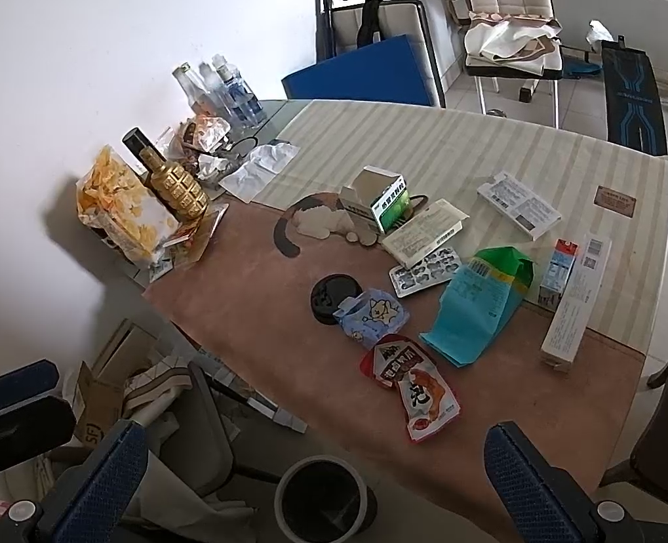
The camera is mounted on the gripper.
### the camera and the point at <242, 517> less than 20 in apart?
no

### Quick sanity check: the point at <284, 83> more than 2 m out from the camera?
no

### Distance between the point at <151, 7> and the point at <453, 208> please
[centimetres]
I get 94.8 cm.

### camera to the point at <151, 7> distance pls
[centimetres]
I'd say 85.8 cm.

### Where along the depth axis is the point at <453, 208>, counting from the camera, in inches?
It's roughly 26.6 in from the lens.

